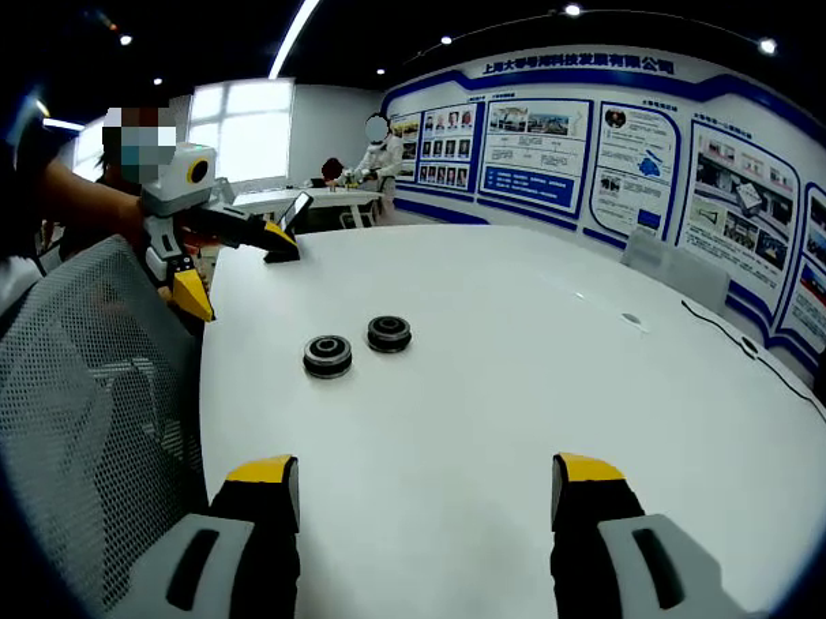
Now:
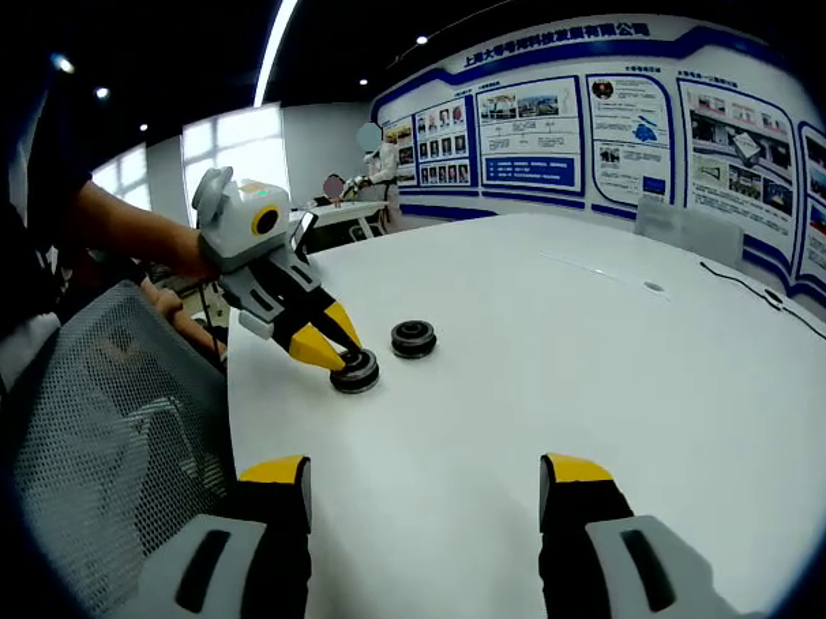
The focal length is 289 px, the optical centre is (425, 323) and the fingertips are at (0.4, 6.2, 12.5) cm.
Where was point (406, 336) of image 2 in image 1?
[383, 330]
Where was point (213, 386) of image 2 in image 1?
[187, 352]
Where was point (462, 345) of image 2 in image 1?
[438, 347]
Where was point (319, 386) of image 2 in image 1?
[291, 367]
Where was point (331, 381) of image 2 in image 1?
[304, 363]
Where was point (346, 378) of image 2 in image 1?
[319, 363]
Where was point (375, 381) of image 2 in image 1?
[346, 369]
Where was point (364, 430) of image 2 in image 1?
[334, 418]
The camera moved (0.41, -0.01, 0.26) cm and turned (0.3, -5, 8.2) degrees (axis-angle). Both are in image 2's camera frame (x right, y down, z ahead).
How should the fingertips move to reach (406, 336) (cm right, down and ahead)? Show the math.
Match in image 1: (383, 330)
Lens distortion: small
With the camera's turn undone = (383, 330) rotated by (-0.3, 5, -8.2) degrees = (410, 336)
Disparity in x = 410 - 406 = 4 px, too small to triangulate
Depth by eye ≈ 27.1 cm
Right of the camera = (x - centre x) · depth / focal length = (406 - 425) · 27.1 / 289 = -1.8 cm
Down from the camera = (y - centre y) · depth / focal length = (336 - 323) · 27.1 / 289 = 1.2 cm
Offset = (right, down, depth) - fingertips = (-1.8, 1.2, 27.1) - (0.4, 6.2, 12.5) = (-2.2, -5.0, 14.6) cm
Would closing now pinch that exact spot? no
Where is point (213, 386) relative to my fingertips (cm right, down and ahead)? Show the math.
Match in image 1: (187, 352)
Lens distortion: too large to triangulate
Depth by eye ≈ 22.6 cm
Right of the camera ≈ -21.1 cm
Down from the camera ≈ 6.3 cm
Offset = (right, down, depth) - fingertips = (-21.1, 6.3, 22.6) - (0.4, 6.2, 12.5) = (-21.5, 0.1, 10.1) cm
Would closing now pinch that exact spot? no
